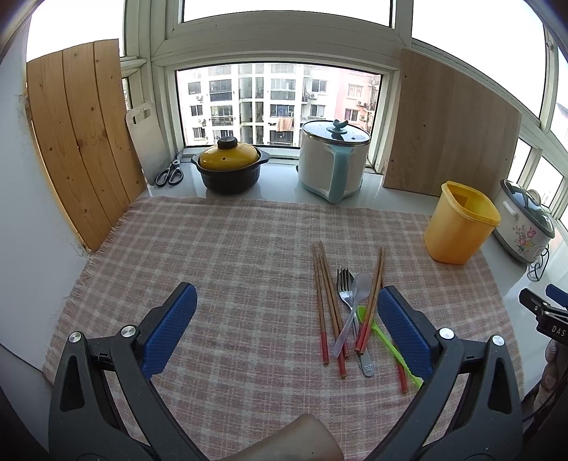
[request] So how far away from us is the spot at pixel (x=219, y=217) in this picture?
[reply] roughly 45.7cm
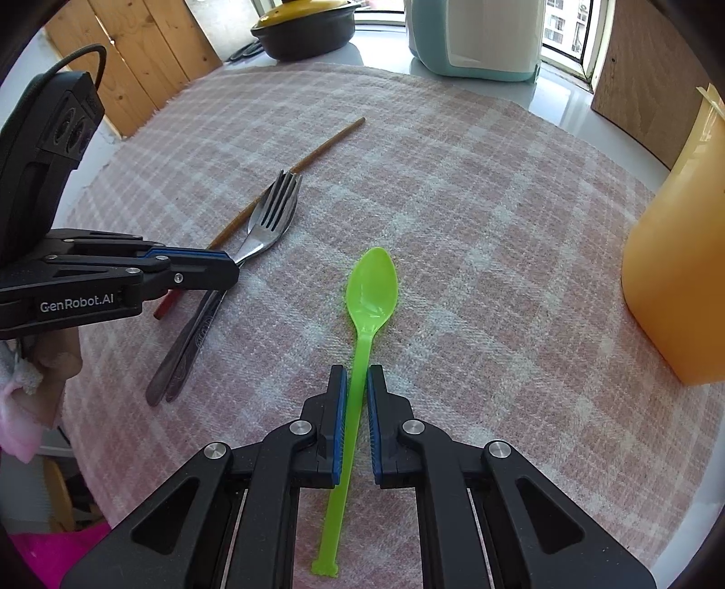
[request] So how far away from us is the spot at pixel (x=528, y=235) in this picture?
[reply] roughly 14.0cm
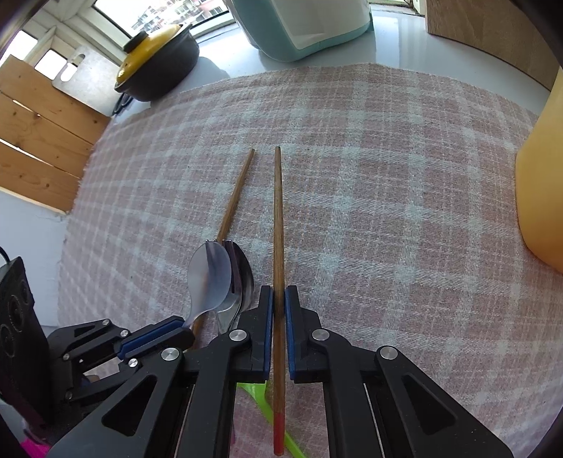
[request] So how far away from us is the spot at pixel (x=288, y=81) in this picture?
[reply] roughly 18.4cm
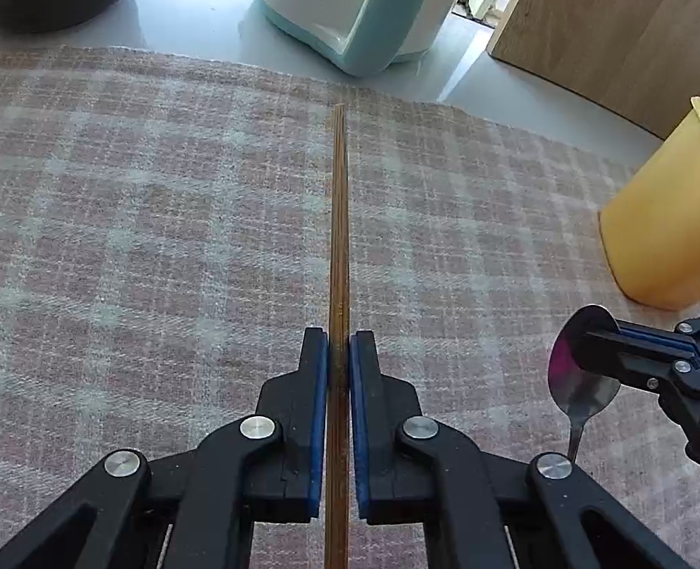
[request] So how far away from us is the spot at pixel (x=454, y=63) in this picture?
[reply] roughly 36.2cm
